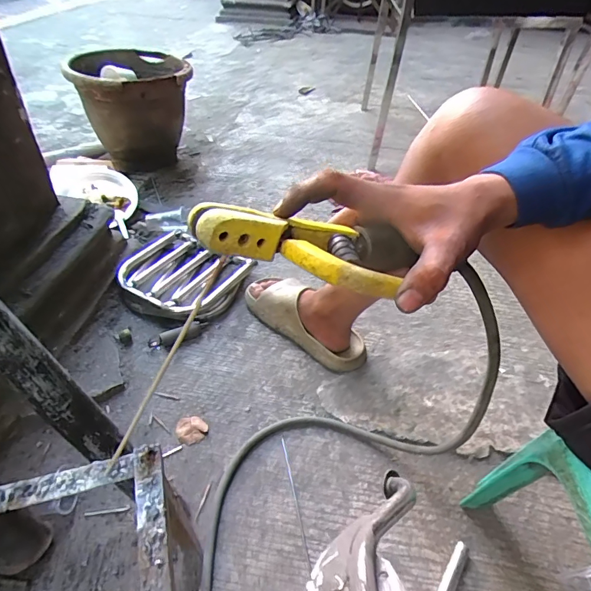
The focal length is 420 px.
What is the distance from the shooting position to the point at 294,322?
2.728ft

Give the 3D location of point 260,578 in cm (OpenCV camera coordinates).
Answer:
(-4.7, 38.1, 56.4)

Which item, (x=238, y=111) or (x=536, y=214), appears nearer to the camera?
(x=536, y=214)

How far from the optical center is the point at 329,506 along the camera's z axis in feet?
2.09

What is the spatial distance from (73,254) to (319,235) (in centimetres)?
68.1

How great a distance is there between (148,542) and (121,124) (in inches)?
46.86

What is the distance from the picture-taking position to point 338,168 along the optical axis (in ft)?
4.82

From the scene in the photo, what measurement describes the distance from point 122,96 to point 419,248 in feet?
3.64

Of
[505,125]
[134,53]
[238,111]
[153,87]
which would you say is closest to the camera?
[505,125]

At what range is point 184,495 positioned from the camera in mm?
633

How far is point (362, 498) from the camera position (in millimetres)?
650

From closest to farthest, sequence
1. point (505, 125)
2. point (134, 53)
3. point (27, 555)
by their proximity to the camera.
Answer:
point (505, 125) → point (27, 555) → point (134, 53)

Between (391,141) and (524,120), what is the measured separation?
1.41m

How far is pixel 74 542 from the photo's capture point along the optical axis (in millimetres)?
578

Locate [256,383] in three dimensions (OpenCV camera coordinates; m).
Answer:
(-0.073, 0.166, 0.788)

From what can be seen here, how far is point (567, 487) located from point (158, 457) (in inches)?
15.89

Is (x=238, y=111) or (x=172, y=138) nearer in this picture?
(x=172, y=138)

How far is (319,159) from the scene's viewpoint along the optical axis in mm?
1477

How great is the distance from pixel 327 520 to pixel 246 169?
3.606 feet

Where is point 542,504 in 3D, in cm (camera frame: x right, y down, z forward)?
(38.7, 32.7, 65.7)

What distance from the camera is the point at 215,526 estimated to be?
60.4cm

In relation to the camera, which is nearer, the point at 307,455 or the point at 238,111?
the point at 307,455

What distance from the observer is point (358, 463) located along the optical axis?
2.265ft
